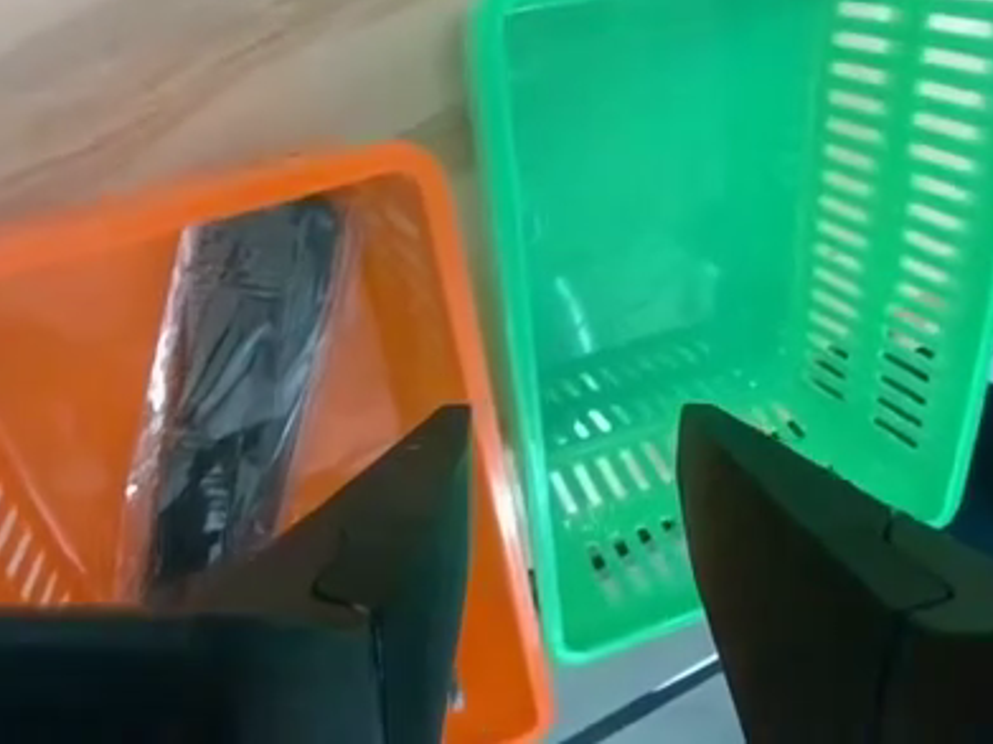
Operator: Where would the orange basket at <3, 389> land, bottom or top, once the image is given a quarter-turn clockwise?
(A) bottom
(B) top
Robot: B
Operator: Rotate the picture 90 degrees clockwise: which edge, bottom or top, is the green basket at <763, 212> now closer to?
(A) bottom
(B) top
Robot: A
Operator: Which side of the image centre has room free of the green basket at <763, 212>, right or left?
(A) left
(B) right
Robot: A
